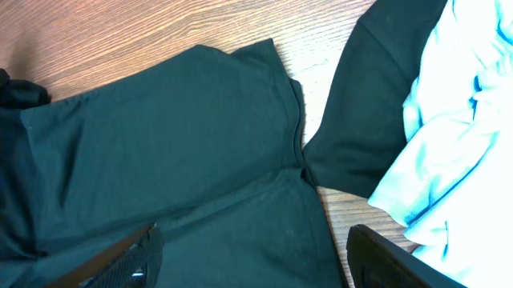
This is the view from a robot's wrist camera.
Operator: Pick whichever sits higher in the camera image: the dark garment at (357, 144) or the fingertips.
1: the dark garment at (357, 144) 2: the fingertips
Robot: 1: the dark garment at (357, 144)
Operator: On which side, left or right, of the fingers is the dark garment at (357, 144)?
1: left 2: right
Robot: 2: right
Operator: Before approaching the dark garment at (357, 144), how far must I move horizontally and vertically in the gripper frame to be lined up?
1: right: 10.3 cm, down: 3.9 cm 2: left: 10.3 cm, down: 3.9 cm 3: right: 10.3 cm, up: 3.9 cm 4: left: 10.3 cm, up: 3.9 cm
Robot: 1: right: 10.3 cm, down: 3.9 cm
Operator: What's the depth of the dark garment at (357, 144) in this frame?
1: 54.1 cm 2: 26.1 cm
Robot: 2: 26.1 cm
